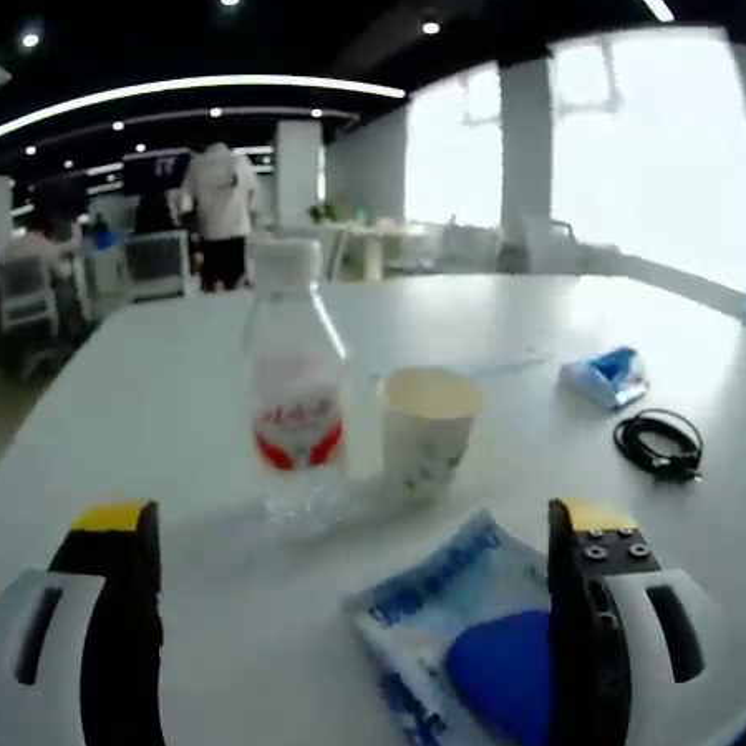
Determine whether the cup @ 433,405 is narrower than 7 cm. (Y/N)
Y

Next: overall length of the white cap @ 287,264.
3.1 cm

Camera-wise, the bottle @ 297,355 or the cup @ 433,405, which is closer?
The bottle

